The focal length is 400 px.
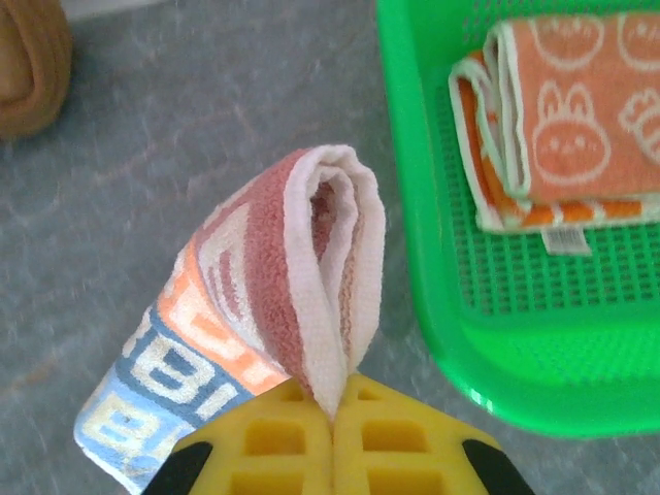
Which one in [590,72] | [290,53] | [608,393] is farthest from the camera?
[290,53]

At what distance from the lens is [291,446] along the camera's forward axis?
72 millimetres

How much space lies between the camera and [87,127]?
290mm

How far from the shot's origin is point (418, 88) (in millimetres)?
190

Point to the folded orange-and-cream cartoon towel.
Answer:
(579, 112)

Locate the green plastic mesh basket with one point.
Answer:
[414,205]

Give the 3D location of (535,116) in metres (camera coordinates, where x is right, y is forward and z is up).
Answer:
(0.122, 0.243, 0.078)

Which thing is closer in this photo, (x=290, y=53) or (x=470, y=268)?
(x=470, y=268)

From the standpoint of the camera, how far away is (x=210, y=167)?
28.4cm

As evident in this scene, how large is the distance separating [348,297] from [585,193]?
21.3 cm

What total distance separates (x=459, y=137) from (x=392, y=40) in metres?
0.101

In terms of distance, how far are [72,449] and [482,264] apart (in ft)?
0.947

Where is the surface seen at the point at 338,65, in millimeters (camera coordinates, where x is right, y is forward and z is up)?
(3, 297, 132)

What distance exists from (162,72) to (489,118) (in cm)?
23.5

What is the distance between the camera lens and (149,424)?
169mm

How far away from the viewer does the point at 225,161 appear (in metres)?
0.285

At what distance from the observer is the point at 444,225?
0.269 metres

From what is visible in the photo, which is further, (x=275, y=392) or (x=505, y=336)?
(x=505, y=336)

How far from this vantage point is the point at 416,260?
175mm
